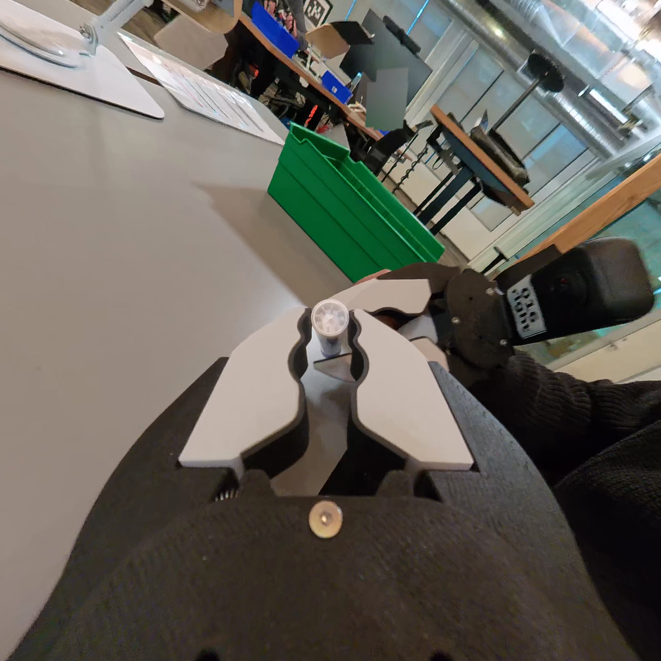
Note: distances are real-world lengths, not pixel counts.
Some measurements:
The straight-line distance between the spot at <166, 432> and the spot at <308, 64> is 3.02 meters.
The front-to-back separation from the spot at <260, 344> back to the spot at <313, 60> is 2.27 meters.
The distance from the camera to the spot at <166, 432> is 0.07 meters.
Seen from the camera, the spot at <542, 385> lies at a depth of 0.31 meters.
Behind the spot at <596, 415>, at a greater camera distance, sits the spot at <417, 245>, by 0.26 meters.
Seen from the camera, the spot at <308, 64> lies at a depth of 2.20 meters.
